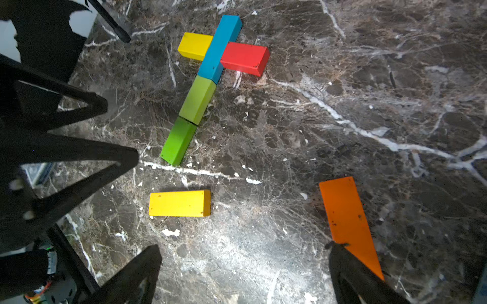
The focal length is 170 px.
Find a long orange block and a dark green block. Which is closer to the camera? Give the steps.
Long orange block: pixel (347, 221), depth ≈ 14.8 cm
Dark green block: pixel (183, 130), depth ≈ 23.9 cm
Depths: 14.8 < 23.9
Answer: long orange block
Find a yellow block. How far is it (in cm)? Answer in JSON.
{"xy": [181, 203], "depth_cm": 21.7}
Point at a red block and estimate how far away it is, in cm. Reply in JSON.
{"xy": [246, 58], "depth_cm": 21.8}
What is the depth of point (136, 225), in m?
0.260
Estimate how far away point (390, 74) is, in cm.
16.6
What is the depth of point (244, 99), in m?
0.226
